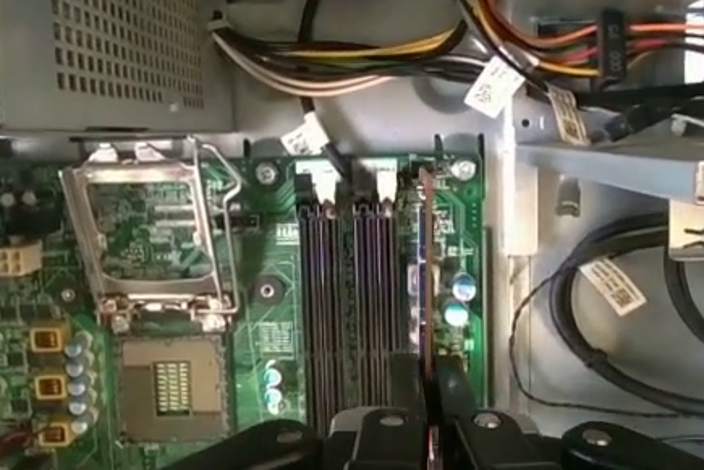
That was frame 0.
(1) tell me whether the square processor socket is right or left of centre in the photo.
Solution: Left
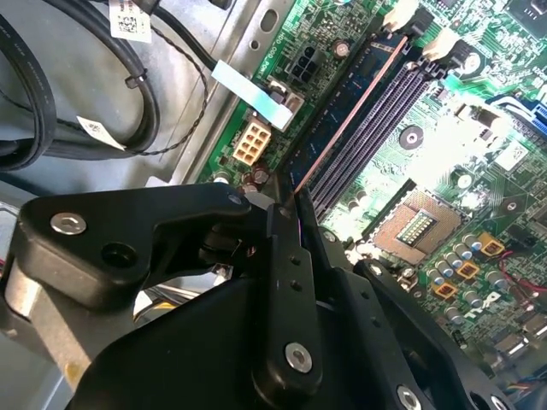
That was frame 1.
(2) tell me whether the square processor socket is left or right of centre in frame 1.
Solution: Right
